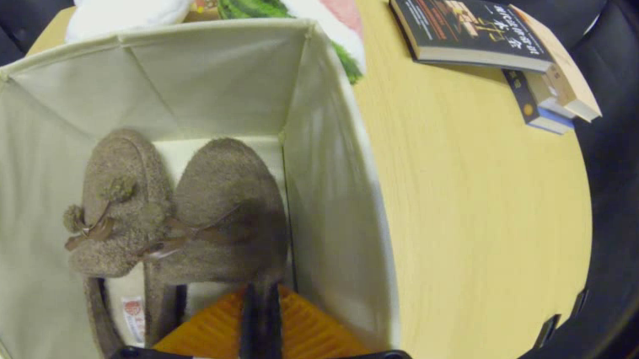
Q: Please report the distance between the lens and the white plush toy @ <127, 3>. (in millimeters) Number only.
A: 163
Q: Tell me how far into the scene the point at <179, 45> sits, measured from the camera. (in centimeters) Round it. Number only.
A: 10
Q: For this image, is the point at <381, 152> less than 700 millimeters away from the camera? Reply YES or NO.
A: YES
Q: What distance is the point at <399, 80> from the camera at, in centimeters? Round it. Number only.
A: 32
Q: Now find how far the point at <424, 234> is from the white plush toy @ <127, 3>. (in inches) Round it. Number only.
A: 16
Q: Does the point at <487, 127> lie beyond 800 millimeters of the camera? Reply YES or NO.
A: NO
